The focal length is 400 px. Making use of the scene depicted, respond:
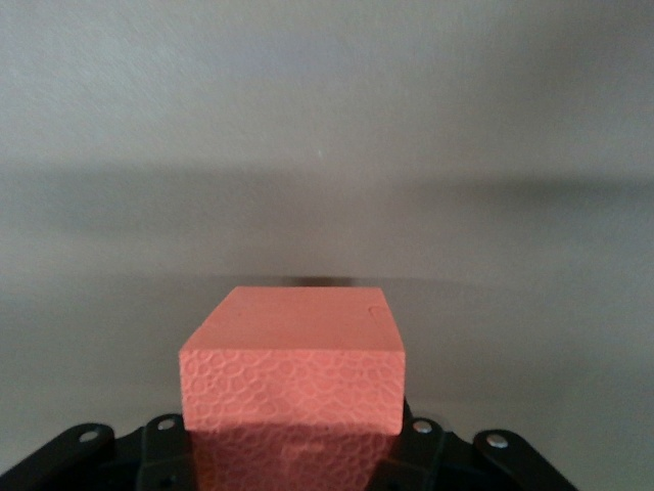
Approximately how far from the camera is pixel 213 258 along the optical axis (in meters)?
0.181

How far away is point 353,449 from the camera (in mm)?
108

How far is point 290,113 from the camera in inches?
6.35

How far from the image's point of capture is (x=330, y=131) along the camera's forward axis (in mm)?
163

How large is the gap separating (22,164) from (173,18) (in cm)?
9.1

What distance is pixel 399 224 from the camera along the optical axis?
6.86 inches

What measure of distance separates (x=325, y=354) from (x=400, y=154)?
0.317 feet

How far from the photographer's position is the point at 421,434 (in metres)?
0.111

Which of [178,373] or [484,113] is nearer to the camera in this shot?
[484,113]

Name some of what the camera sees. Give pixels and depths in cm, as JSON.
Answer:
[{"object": "orange block", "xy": [296, 354], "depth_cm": 10.2}]

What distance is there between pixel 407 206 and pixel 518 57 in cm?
7.2

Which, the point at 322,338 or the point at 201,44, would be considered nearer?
the point at 322,338

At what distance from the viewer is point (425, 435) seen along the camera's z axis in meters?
0.110

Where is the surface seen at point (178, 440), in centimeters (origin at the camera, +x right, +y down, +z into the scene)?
(-4.0, 5.0, 10.3)

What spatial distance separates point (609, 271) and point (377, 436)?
14.2cm

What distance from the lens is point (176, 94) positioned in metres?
0.161

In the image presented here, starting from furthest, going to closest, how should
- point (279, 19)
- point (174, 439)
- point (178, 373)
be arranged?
point (178, 373) > point (279, 19) > point (174, 439)

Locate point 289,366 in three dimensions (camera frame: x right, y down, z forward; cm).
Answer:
(-1.1, 3.0, 10.3)
